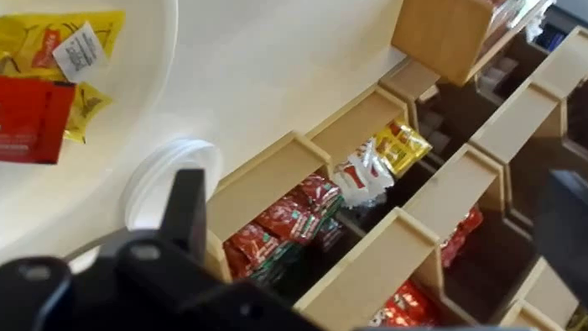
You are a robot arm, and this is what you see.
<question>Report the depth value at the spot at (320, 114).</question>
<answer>Looks like 66.4 cm.</answer>
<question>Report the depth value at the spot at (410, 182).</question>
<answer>Looks like 76.0 cm.</answer>
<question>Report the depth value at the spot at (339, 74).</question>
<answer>Looks like 64.1 cm.</answer>
